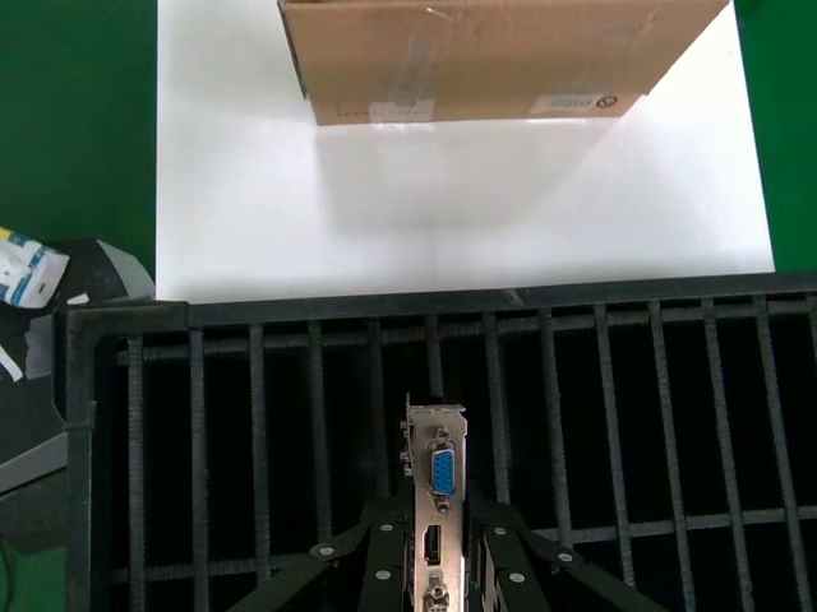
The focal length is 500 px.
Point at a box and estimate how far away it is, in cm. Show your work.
Pixel: (375, 60)
Edge pixels: (295, 62), (674, 62)
Size in the image = 674 - 295 = 379 px
Real size ≈ 30.5 cm
Depth = focal length · real size / size in the image = 500 · 30.5 / 379 = 40.2 cm
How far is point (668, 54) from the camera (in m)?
0.392
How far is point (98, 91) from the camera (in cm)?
114.5
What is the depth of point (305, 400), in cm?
36.2
